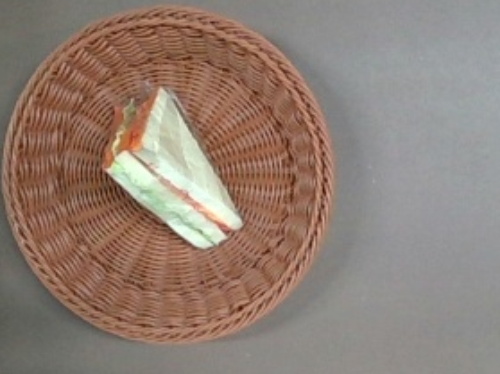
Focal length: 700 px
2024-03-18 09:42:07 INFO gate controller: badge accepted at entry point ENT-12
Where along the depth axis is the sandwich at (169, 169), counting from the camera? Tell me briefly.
Roughly 21.4 inches from the viewpoint.
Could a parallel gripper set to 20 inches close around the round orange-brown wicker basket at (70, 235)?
Yes
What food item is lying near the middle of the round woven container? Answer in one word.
Sandwich
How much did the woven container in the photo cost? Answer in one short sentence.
The photo can't tell us its price.
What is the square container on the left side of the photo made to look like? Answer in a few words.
It's round, not square; woven wicker
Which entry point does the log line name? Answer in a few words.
ENT-12
